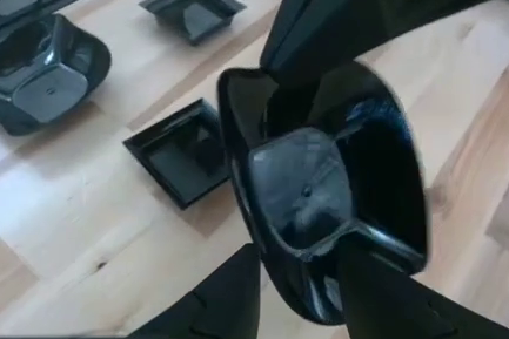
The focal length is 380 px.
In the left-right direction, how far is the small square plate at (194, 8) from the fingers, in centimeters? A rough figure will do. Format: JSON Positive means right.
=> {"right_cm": -7}
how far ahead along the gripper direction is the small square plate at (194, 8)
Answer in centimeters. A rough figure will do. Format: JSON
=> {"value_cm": 26}
